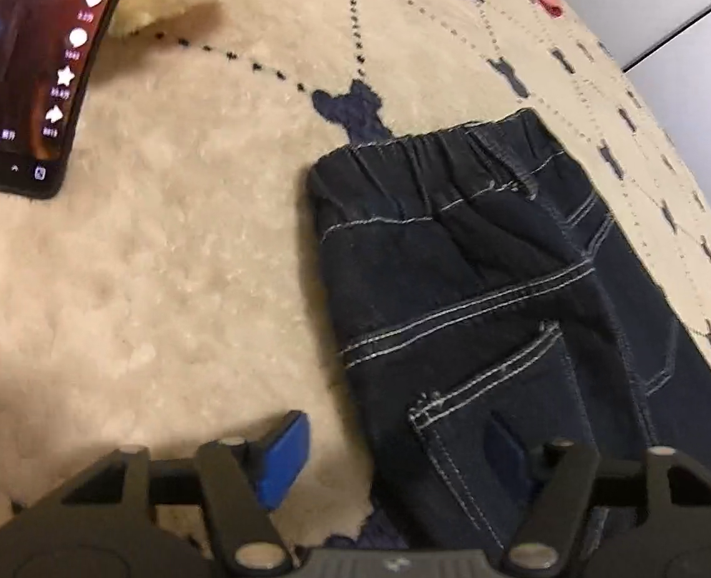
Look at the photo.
* **pixel (285, 244) distance to camera:** 17.7 cm
* **depth order pixel (13, 150) vs pixel (635, 474) - farther:** pixel (13, 150)
* **measured distance pixel (635, 474) to pixel (13, 150):** 18.7 cm
